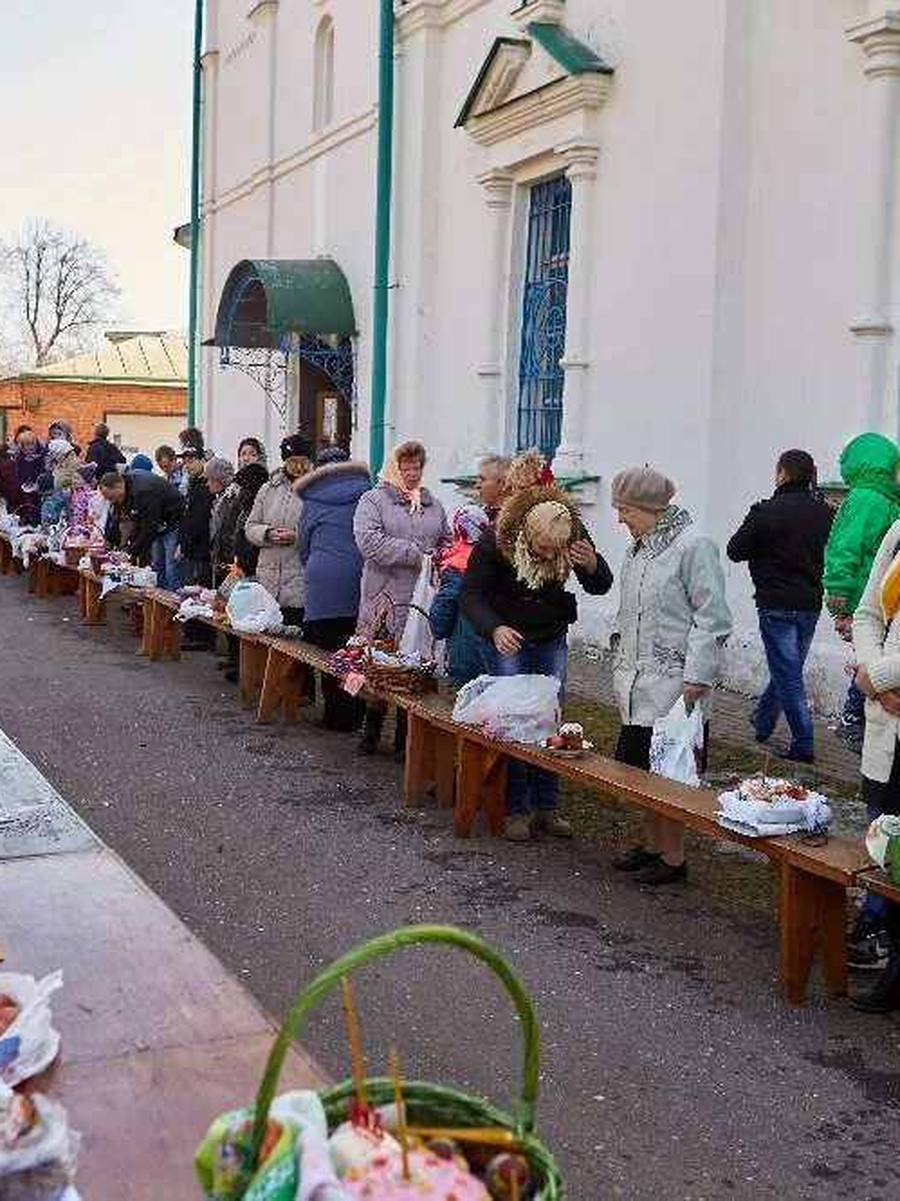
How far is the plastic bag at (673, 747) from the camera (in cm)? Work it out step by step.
Opposite edges: (679, 697), (674, 782)
Real size ≈ 35.2 cm
Size in the image = √((679 − 674)² + (782 − 697)²) = 85 px
Focal length ≈ 1420 px
Distance from the camera = focal length × real size / size in the image = 1420 × 35.2 / 85 = 588.0 cm
